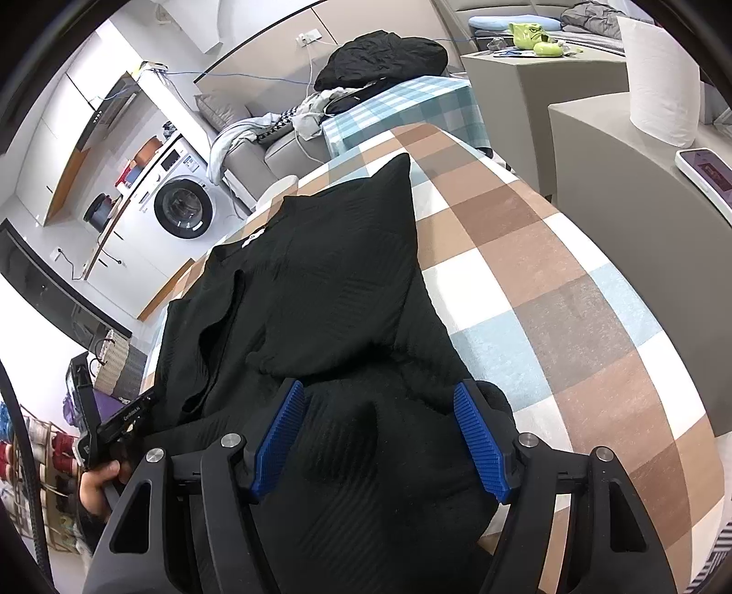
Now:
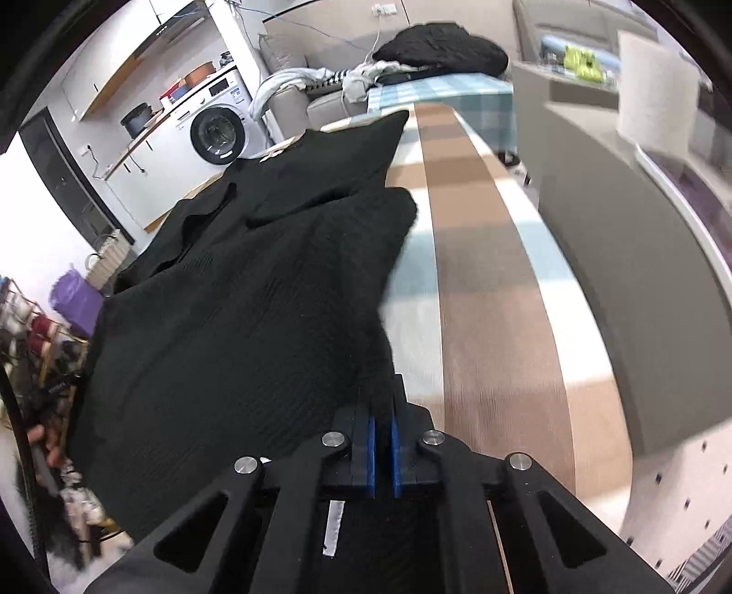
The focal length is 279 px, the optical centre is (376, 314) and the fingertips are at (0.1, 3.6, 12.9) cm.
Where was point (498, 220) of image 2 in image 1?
[571, 274]
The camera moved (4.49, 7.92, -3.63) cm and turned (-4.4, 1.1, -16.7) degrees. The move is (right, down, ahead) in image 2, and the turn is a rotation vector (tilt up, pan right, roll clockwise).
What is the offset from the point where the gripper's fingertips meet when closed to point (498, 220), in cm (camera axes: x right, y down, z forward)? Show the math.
Match in image 1: (571, 274)
Lens distortion: too large to triangulate
Estimated depth ~ 20.4 cm
Right of the camera ~ 10.1 cm
Down from the camera ~ -7.8 cm
From the fingertips = (right, down, depth) - fingertips = (10.1, -7.8, 20.4) - (0.1, 3.6, 12.9) = (10.0, -11.4, 7.5) cm
Would closing now pinch that exact spot? no
